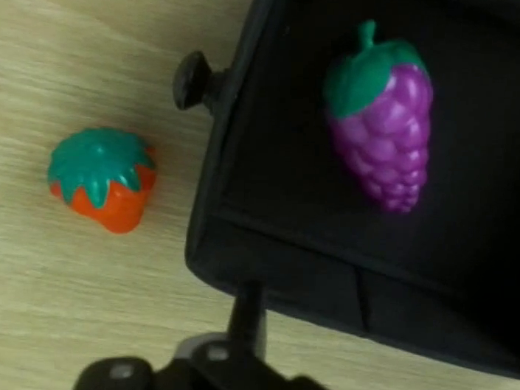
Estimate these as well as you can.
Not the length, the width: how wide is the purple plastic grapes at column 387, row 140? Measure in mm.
roughly 39 mm
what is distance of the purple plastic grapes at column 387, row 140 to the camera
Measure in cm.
roughly 20.3 cm
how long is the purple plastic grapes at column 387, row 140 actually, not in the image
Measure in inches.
roughly 2.4 in
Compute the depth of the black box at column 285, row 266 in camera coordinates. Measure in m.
roughly 0.230 m
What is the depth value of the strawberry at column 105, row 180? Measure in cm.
roughly 22.1 cm
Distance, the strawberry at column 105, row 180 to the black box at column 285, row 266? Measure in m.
roughly 0.082 m
